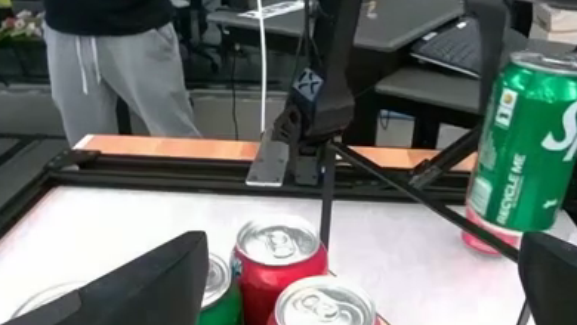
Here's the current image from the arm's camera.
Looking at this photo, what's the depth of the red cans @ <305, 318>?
About 24.8 cm
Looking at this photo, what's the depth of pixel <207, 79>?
About 331.3 cm
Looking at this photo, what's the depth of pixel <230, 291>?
About 27.2 cm
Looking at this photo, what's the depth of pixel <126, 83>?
About 146.5 cm
